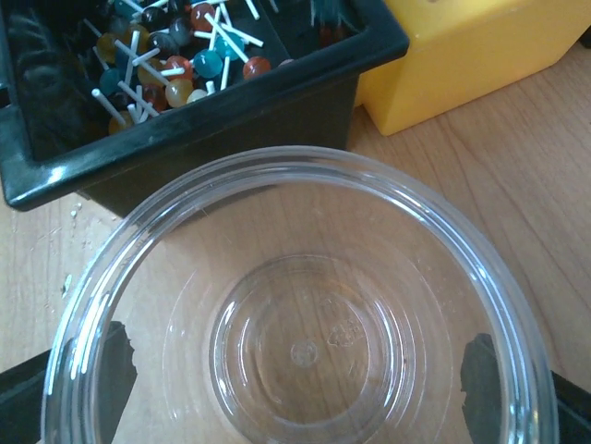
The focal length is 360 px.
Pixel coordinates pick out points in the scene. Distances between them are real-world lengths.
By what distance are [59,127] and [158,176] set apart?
0.121ft

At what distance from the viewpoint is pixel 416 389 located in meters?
0.145

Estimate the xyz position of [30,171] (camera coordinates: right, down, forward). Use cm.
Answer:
(-7.1, -1.3, 9.6)

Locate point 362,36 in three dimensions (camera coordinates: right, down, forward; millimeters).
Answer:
(19, -53, 104)

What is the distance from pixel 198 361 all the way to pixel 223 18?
178 mm

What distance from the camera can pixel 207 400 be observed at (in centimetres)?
14.9

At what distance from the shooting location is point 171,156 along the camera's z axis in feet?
0.372

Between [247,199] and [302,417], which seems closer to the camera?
[302,417]

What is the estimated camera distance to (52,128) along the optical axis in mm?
115

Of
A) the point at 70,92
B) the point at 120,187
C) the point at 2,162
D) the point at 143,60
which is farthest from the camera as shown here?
the point at 143,60

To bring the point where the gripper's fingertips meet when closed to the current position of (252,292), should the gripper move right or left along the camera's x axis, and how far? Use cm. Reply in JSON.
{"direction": "left", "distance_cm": 2.0}

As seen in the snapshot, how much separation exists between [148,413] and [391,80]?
16.6 cm

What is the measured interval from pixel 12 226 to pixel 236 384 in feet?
0.444

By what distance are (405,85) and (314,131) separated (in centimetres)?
4.0

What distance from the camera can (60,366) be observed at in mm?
68

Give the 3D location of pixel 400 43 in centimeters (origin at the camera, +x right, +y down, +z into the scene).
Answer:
(3.0, -5.1, 10.3)

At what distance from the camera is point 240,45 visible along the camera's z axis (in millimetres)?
191

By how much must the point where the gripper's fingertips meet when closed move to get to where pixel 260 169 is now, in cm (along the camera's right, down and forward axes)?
(-1.1, -4.8, 0.3)

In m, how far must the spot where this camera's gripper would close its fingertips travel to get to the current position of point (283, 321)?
0.061

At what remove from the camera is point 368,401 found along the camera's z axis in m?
0.145

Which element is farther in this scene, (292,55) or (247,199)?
(292,55)

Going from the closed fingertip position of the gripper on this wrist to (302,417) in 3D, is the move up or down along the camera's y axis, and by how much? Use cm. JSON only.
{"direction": "down", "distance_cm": 4.5}

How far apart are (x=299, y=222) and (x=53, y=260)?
0.119 metres

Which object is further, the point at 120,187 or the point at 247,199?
the point at 247,199

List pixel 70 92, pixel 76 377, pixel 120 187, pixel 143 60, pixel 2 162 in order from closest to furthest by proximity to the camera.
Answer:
pixel 76 377 < pixel 2 162 < pixel 120 187 < pixel 70 92 < pixel 143 60

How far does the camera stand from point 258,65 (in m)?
0.180

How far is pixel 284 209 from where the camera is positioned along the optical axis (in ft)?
0.552
